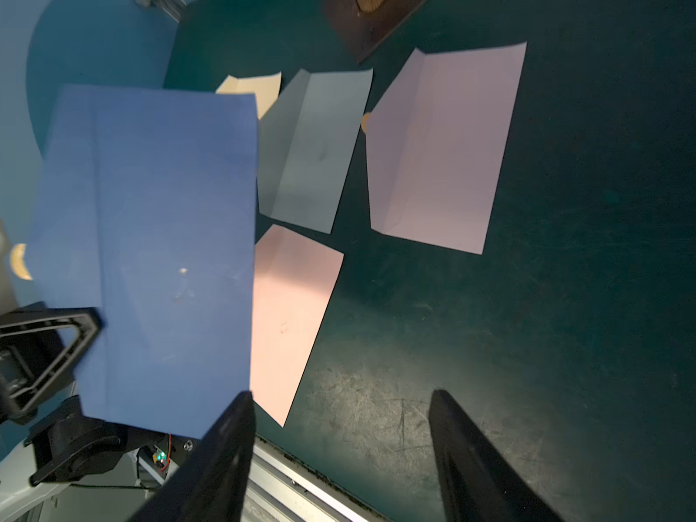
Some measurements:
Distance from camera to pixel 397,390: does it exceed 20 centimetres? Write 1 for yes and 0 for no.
1

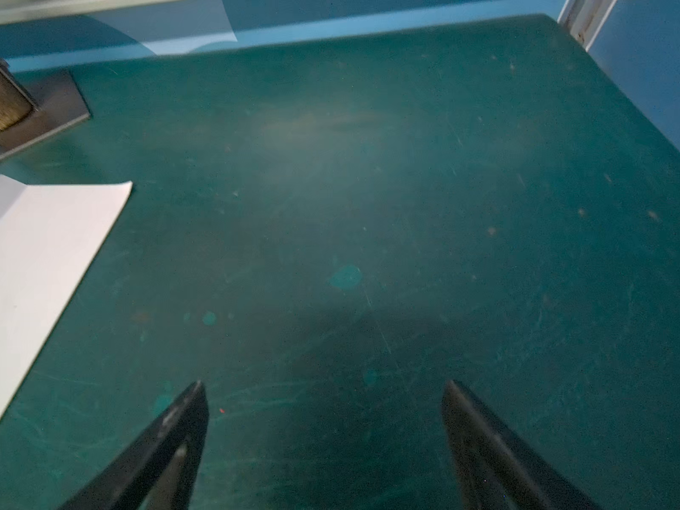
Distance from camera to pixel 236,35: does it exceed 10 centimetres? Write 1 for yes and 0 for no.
1

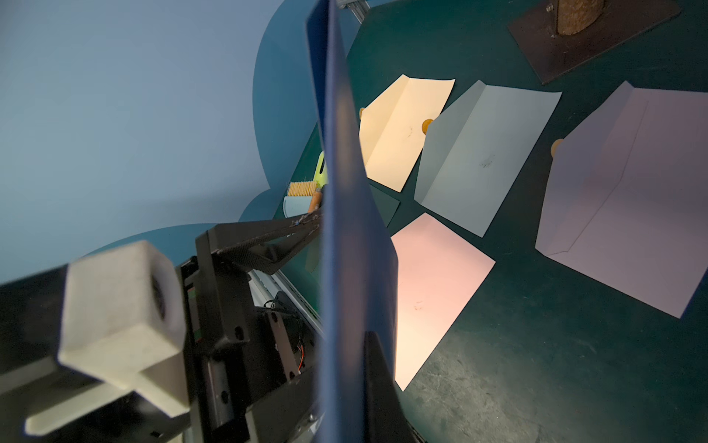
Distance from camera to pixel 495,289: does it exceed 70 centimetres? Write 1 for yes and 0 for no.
0

